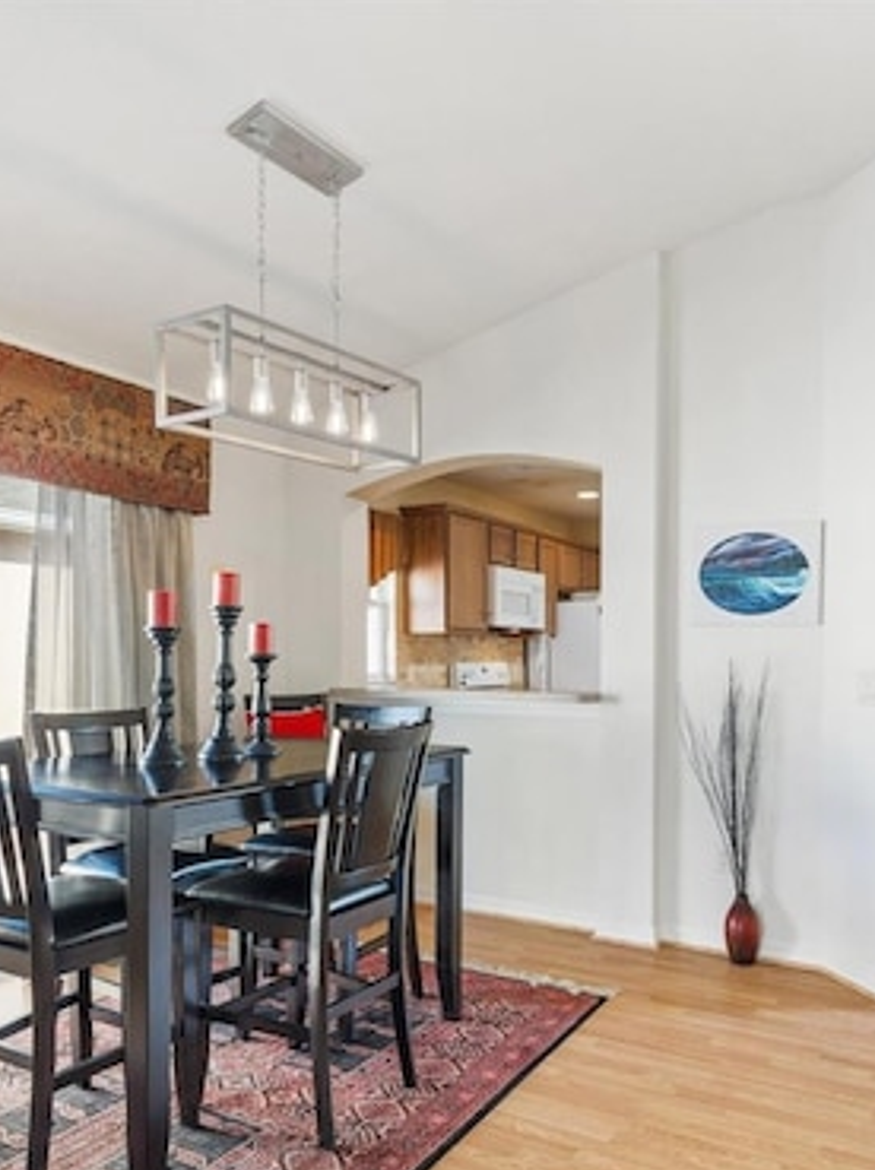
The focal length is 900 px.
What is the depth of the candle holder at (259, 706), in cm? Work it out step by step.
Edge pixels: (263, 655), (259, 758)
True size ≈ 34.2 cm
Size in pixels = √((263 − 259)² + (758 − 655)²) = 103 px
Distance = focal length × true size ÷ size in pixels = 900 × 34.2 ÷ 103 = 298.8 cm
